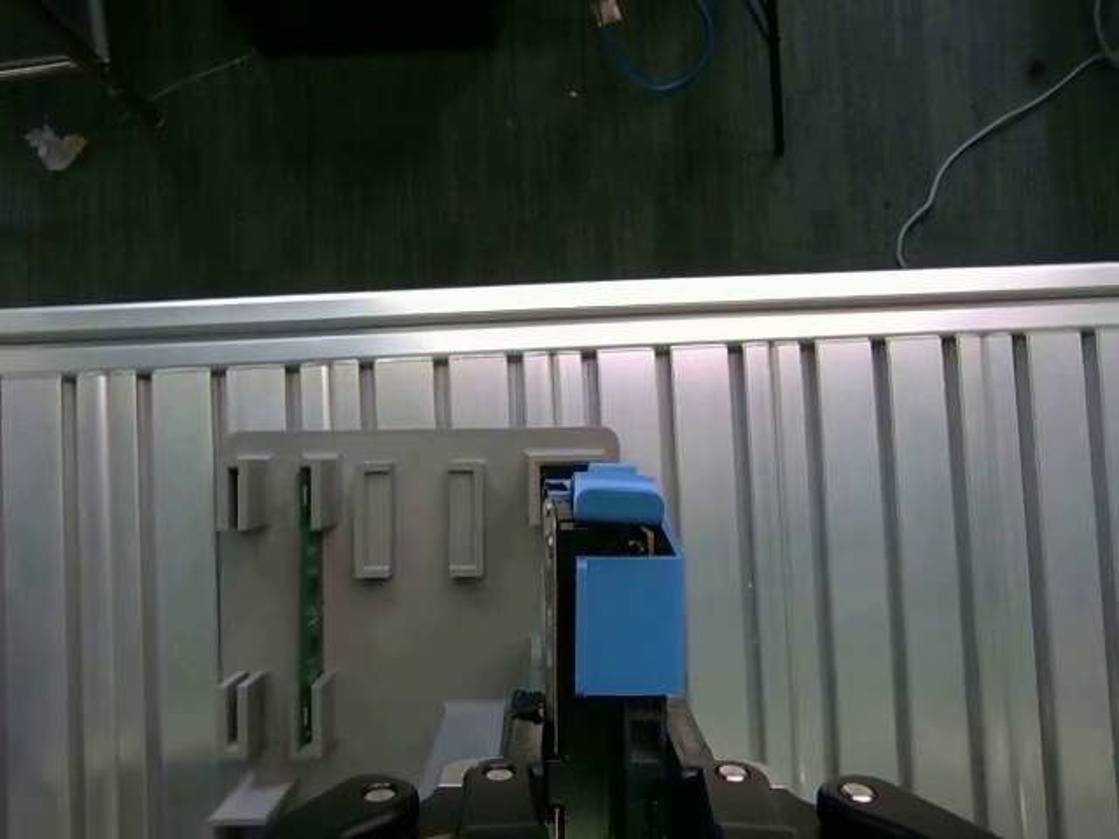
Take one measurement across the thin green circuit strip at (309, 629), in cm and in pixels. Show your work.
Physical size ~ 13.3 cm
Edge pixels: (309, 469), (309, 743)
Apparent size = 743 - 469 = 274 px
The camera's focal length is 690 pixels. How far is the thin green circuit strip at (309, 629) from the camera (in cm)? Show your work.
Distance from the camera = focal length * physical size / apparent size = 690 * 13.3 / 274 = 33.5 cm
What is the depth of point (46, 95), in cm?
118.1
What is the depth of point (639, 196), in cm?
120.5
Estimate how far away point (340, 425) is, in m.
0.365
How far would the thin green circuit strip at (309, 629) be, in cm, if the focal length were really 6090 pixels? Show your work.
Distance from the camera = focal length * physical size / apparent size = 6090 * 13.3 / 274 = 295.6 cm
